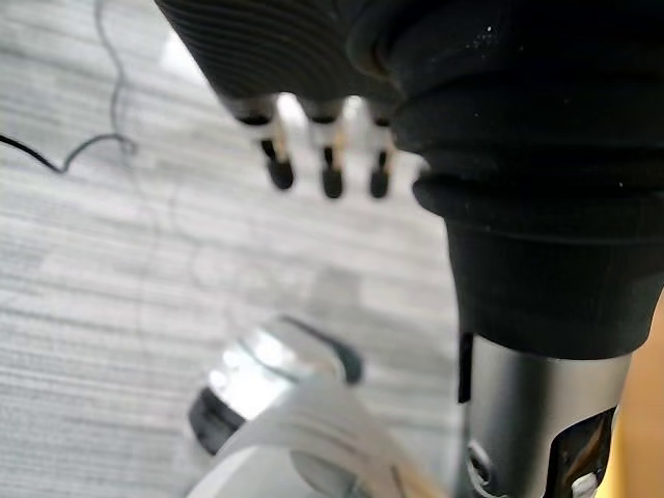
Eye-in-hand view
floor position in the image:
column 105, row 270
